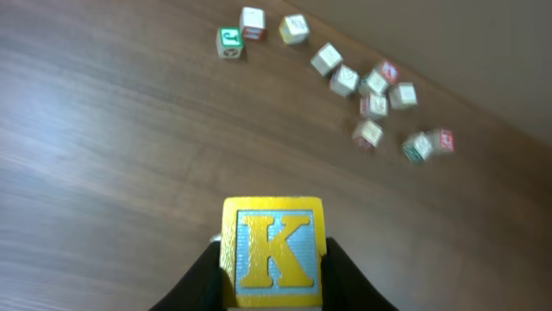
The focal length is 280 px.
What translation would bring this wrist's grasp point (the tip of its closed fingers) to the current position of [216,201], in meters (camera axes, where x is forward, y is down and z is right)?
(0.272, 0.026, -0.078)

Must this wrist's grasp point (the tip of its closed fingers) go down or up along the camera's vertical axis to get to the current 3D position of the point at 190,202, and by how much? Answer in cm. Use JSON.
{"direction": "down", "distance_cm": 2.5}

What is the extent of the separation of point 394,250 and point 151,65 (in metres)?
0.45

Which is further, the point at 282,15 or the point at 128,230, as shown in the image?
the point at 282,15

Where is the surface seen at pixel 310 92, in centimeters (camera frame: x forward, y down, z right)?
(44.0, -9.9, 5.3)

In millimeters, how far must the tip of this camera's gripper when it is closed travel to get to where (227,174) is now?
290

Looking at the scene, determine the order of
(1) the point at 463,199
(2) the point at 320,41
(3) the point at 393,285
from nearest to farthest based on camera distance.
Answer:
(3) the point at 393,285 → (2) the point at 320,41 → (1) the point at 463,199

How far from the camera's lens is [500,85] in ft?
1.59

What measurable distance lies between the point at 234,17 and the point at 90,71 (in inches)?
8.36

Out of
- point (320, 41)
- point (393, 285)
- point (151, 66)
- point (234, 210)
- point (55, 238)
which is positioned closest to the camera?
point (234, 210)

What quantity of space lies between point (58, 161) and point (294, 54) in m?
0.35

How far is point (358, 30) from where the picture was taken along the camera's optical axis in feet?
1.53

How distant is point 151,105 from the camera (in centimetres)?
36.4

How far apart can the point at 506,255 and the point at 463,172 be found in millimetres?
171

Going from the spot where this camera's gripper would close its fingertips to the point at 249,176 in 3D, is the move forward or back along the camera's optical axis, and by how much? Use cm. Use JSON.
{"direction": "forward", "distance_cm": 29.2}

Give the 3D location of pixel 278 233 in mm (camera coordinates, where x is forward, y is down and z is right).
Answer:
(86, 24, 1)

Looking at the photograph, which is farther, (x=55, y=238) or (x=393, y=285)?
(x=393, y=285)

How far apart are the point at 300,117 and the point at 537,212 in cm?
53.1

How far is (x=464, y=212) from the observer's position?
0.49m

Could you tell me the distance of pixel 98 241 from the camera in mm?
319

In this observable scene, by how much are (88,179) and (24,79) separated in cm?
13.9

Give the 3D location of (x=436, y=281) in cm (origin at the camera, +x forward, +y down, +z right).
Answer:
(45.1, 20.3, 26.1)

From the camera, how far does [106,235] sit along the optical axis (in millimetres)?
323

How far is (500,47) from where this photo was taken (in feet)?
1.35

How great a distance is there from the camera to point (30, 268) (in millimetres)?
296

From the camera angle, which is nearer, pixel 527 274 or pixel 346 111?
pixel 346 111

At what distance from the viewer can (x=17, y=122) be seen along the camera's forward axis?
0.32m
